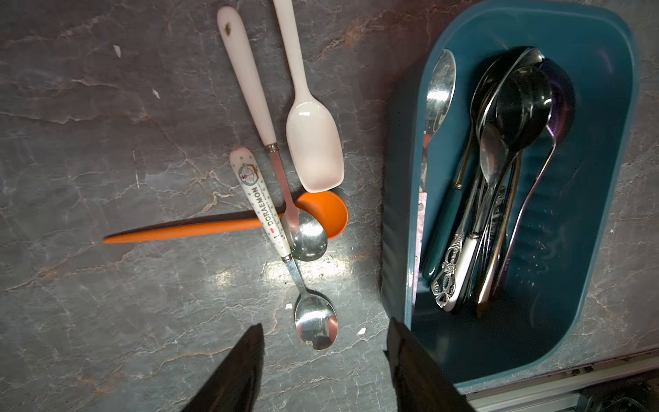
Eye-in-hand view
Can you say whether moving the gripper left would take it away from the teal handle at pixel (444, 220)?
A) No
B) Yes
B) Yes
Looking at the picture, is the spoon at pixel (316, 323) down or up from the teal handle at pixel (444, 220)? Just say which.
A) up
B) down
B) down
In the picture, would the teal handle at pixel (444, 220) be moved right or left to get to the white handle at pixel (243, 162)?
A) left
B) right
A) left
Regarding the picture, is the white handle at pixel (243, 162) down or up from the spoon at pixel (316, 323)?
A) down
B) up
B) up
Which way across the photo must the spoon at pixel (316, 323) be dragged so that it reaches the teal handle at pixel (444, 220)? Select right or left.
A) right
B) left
A) right
